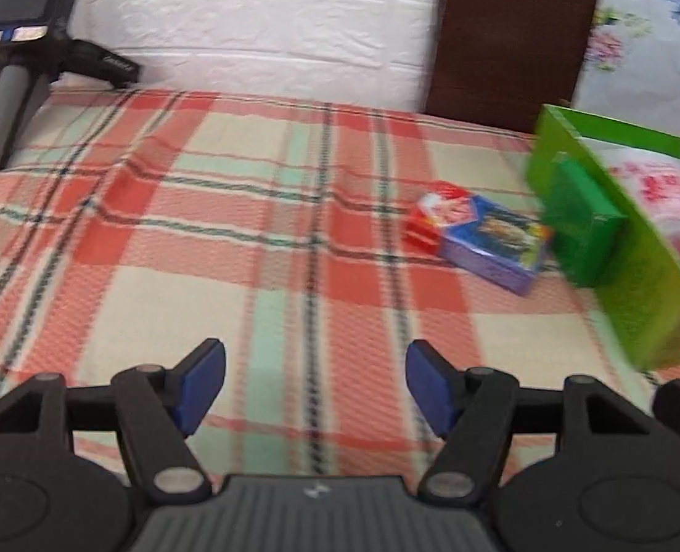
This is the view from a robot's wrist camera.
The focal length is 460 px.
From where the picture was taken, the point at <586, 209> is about 244 mm away.
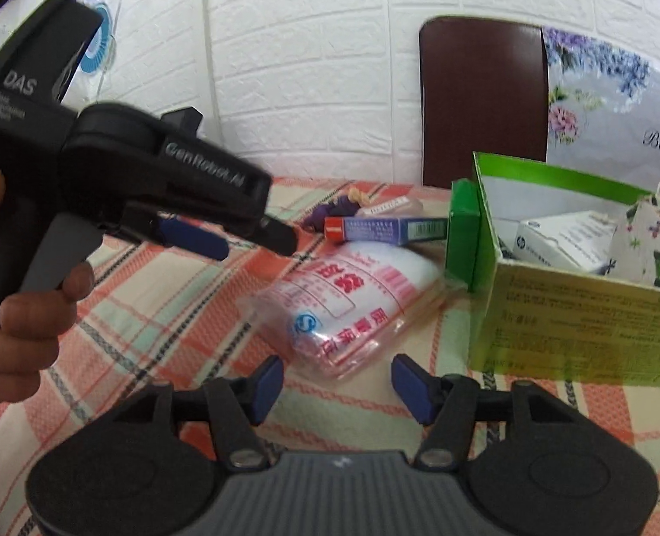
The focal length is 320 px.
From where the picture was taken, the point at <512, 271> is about 113 mm away.
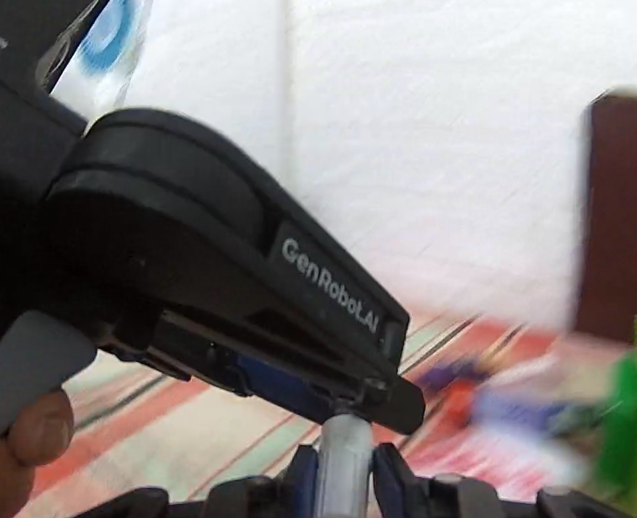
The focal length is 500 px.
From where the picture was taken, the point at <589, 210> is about 430 mm away.
